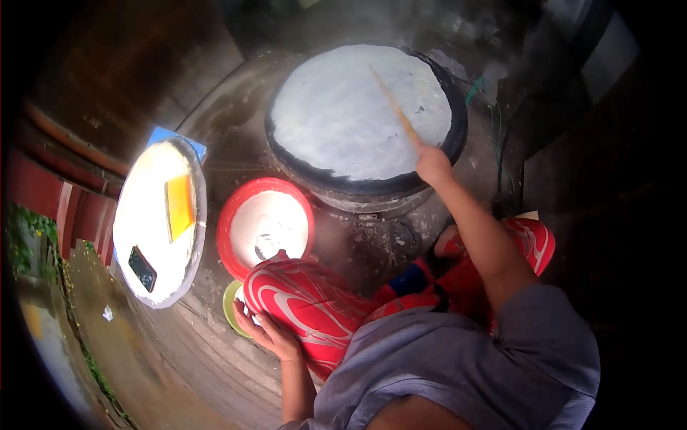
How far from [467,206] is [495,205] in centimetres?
59.1

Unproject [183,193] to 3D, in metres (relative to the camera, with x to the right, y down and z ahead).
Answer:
(-0.453, -0.028, 0.509)

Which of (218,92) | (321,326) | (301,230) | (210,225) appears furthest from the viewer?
(218,92)

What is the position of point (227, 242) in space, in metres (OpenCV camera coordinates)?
(-0.416, 0.143, 0.714)

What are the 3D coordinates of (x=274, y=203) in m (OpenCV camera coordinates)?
(-0.244, 0.002, 0.766)

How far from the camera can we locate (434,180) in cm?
38.7

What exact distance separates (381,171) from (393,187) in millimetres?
46

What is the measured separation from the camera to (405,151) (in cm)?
51.2

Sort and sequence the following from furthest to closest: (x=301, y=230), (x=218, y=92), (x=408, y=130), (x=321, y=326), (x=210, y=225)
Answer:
(x=218, y=92)
(x=210, y=225)
(x=301, y=230)
(x=408, y=130)
(x=321, y=326)

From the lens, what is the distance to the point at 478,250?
314mm

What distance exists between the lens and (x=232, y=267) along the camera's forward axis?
65.8cm

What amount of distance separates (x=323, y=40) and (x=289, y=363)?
152.3cm

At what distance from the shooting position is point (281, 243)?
0.728 m

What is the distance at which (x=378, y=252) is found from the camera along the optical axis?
2.469 ft

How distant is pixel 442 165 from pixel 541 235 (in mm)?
280

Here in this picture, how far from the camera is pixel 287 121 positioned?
57.2cm

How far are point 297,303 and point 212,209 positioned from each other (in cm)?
71.7

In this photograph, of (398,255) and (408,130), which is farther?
(398,255)

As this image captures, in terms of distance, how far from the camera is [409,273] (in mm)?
558

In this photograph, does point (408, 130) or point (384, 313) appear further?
point (408, 130)

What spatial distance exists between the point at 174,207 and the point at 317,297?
489mm

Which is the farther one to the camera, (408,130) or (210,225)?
(210,225)

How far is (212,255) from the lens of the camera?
0.801 metres
